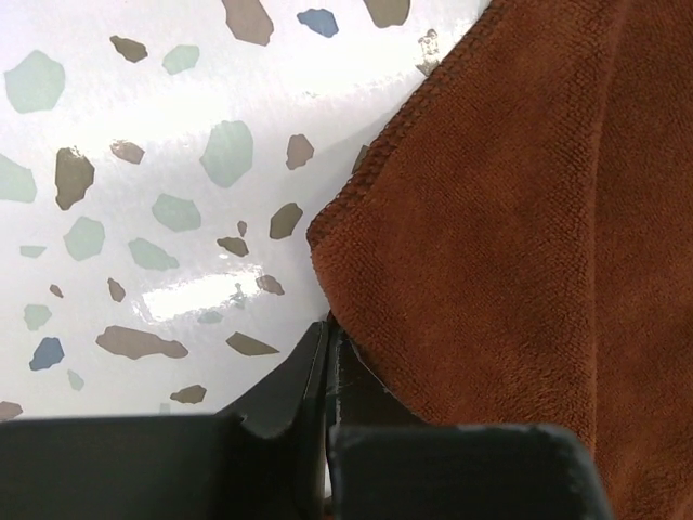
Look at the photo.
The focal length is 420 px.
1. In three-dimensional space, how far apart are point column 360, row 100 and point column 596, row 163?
0.076 meters
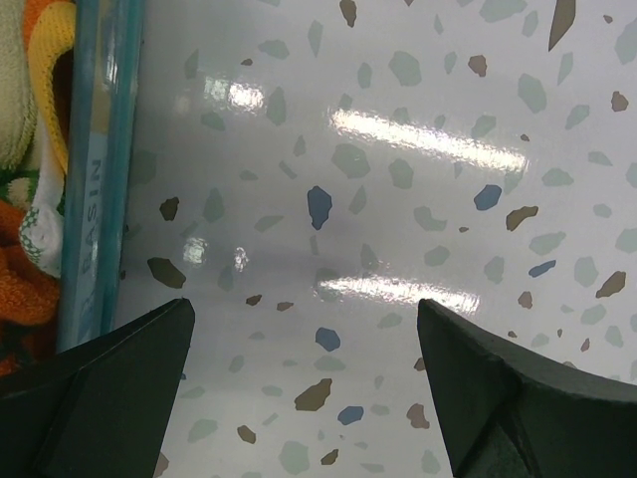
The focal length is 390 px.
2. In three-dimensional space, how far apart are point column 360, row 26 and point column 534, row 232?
0.140 meters
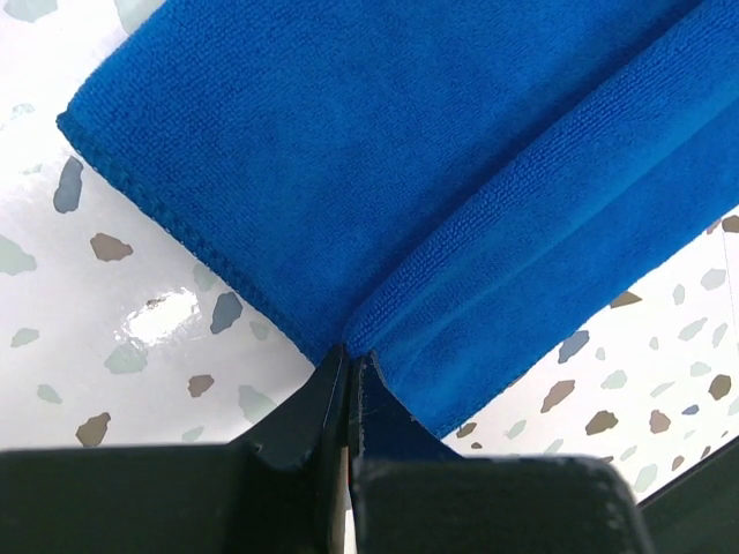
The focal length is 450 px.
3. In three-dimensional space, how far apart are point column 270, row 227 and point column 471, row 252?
0.064 meters
